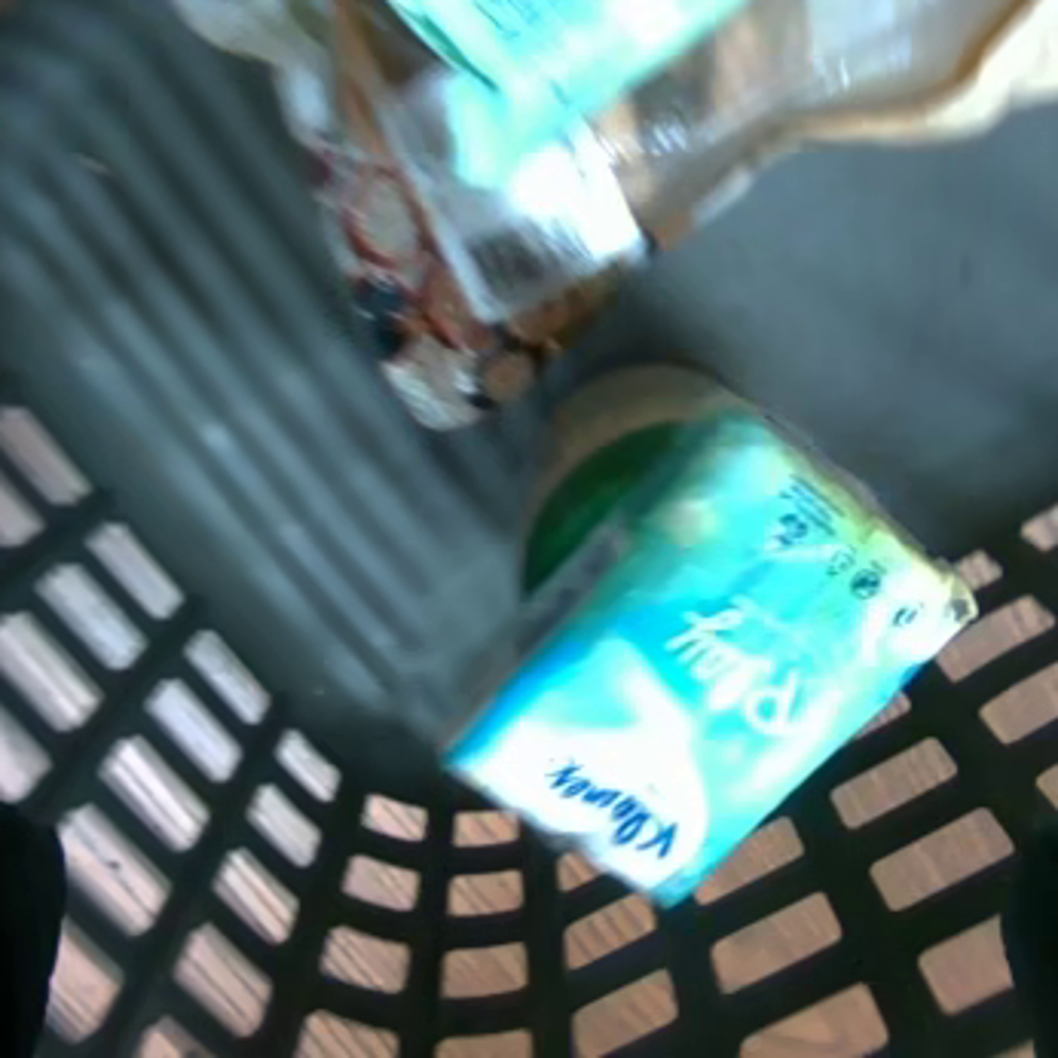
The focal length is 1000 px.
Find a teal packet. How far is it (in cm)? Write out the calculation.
Location: (741, 613)
Edges: (530, 822), (834, 475)
Apparent size = √((834 − 530)² + (822 − 475)²) = 461 px
Physical size ≈ 7.5 cm
Distance = focal length × physical size / apparent size = 1000 × 7.5 / 461 = 16.3 cm
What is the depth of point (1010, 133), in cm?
23.4
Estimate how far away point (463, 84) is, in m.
0.174
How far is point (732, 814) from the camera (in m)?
0.163
